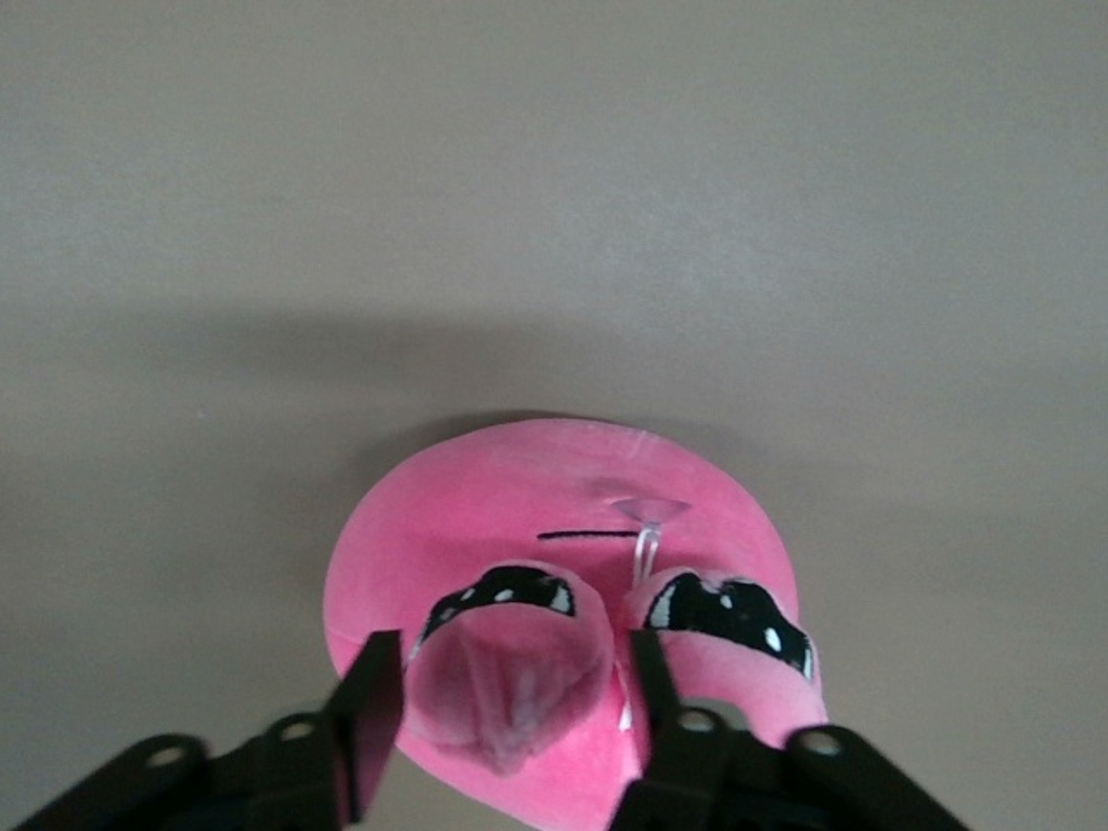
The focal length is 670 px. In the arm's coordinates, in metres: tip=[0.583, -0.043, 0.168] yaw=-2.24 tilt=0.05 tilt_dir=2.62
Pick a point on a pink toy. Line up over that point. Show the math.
Pink toy: pixel (521, 544)
Where the gripper would land: (514, 662)
Offset right in the image ≈ -0.001 m
Offset up in the image ≈ -0.001 m
Image right, in the arm's axes = (cos(yaw), sin(yaw)) = (cos(-2.24), sin(-2.24)) = (-0.620, -0.784)
Image up, in the arm's axes = (-sin(yaw), cos(yaw)) = (0.784, -0.620)
Move = offset right × image right + offset up × image up = -0.001 × (-0.620, -0.784) + (-0.001) × (0.784, -0.620) = (0.000, 0.001) m
Target = tip + move = (0.583, -0.043) + (0.000, 0.001) = (0.583, -0.042) m
Length of the move = √(0.000² + 0.001²) = 0.001 m
Lined up already (within 0.02 m)? 0.001 < 0.02, so yes
